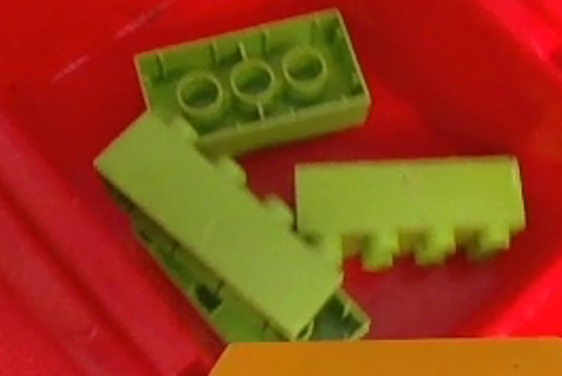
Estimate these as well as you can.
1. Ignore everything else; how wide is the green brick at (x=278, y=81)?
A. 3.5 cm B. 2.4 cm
A
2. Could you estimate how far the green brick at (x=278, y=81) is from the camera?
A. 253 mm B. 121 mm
A
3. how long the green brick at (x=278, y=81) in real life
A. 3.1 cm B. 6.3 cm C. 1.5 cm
B
